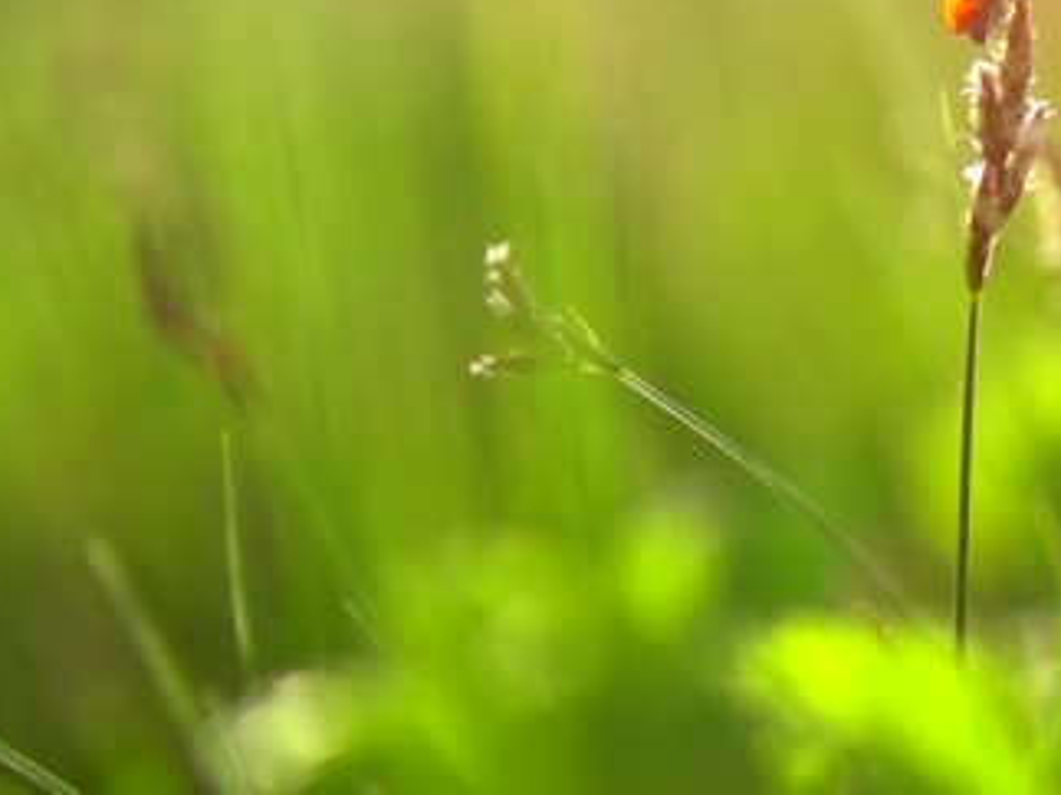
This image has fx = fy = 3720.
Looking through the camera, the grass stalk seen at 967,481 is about 180 mm away.
